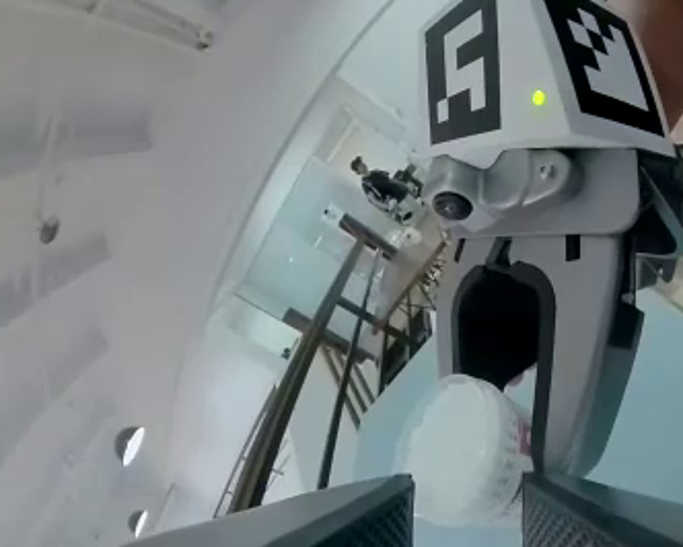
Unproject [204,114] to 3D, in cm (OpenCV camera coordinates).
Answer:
(-151.2, -166.2, 333.4)

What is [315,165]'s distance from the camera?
478.5cm

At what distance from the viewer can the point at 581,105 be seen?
0.248 feet

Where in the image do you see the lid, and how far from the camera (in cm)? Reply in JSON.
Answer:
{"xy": [468, 447], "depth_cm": 10.2}

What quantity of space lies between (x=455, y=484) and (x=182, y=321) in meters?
4.819

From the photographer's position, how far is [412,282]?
4.967 feet

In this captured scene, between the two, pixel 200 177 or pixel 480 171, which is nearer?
pixel 480 171

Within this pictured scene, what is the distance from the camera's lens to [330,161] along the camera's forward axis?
4739 mm

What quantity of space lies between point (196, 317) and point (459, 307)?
4.661 m

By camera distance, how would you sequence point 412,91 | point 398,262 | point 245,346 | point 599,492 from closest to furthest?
point 599,492 → point 398,262 → point 412,91 → point 245,346

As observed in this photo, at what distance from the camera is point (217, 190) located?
11.891ft

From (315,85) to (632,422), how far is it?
355.0 centimetres

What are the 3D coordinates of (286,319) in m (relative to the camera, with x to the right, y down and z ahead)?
(-0.702, 0.575, 4.133)

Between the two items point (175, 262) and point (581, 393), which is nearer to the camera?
point (581, 393)

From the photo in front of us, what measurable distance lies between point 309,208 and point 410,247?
3262 mm

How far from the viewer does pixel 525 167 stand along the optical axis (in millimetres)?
108

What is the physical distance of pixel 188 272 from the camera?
4.060 metres

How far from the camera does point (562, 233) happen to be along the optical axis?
98mm
